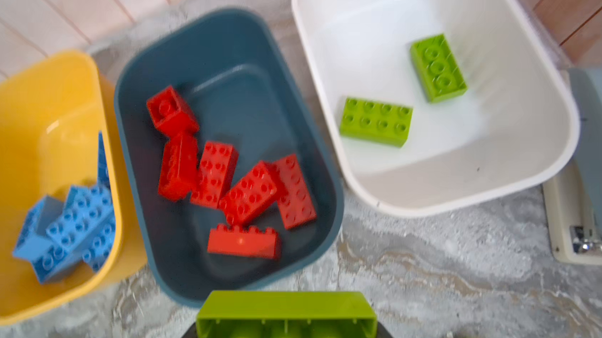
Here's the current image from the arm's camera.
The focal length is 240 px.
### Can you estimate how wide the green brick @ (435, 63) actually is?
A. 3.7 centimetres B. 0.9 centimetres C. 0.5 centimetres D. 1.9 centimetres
A.

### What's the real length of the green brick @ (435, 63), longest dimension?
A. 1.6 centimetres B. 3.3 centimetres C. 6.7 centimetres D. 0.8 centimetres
C.

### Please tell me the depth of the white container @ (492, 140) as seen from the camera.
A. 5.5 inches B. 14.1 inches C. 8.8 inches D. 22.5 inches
C.

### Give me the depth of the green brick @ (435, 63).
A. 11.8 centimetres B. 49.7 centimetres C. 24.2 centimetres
C.

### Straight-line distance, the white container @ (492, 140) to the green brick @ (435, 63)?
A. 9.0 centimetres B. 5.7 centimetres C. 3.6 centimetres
A.

